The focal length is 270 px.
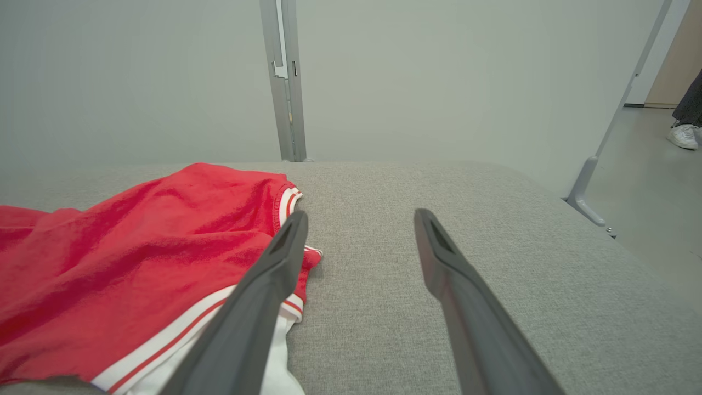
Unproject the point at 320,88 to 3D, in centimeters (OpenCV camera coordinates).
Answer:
(-7.9, -28.3, 71.2)

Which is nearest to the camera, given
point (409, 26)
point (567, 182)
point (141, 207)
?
point (141, 207)

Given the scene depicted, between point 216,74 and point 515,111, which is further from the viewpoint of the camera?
point 515,111

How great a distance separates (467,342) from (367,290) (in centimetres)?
18.0

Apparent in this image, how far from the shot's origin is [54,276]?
0.696ft

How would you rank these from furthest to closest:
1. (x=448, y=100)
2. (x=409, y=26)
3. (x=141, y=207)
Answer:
(x=448, y=100)
(x=409, y=26)
(x=141, y=207)

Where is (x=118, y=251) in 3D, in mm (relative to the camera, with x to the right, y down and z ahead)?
(-179, 43, 206)

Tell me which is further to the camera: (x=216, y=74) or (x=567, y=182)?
(x=567, y=182)

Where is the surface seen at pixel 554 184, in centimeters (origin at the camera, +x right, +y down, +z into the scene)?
(70.0, -4.3, 91.9)

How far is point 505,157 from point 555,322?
753 mm

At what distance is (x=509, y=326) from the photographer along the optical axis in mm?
62

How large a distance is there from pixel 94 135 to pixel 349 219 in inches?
32.69

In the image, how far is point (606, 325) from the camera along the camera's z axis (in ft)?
0.690

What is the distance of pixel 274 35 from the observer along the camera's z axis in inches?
25.19

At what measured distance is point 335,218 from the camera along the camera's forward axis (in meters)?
0.324

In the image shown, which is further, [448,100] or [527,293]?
[448,100]

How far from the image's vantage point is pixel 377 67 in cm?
69.5

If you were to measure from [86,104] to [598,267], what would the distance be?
1070 millimetres

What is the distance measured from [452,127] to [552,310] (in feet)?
2.147

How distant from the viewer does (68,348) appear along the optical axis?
17.1cm

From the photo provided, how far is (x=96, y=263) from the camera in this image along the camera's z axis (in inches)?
7.88

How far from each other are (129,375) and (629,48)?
3.856 feet

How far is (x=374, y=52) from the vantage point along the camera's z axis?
677mm
